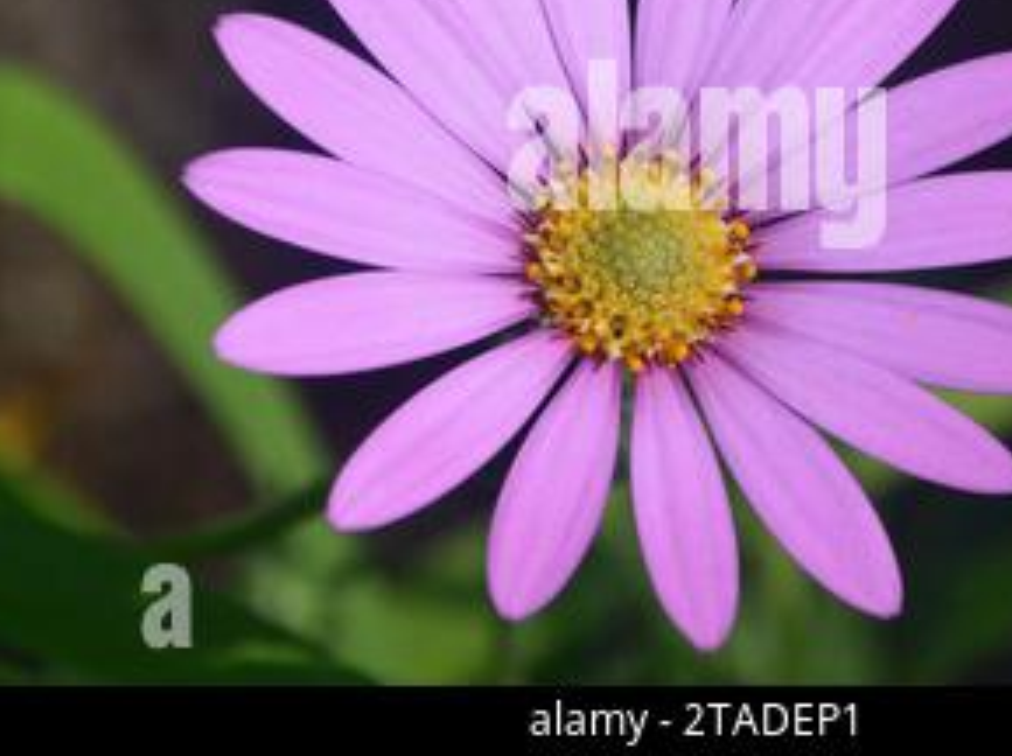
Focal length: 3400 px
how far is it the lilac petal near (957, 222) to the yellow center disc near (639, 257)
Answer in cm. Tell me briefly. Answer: It comes to 3.2 centimeters.
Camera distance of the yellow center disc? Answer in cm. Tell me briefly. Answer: 23.7 centimeters, roughly.
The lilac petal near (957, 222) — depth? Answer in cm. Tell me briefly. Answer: Maybe 21.3 centimeters.
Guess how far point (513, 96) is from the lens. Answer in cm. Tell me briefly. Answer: 21.8 centimeters.
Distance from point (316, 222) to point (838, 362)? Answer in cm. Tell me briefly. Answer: Approximately 3.4 centimeters.
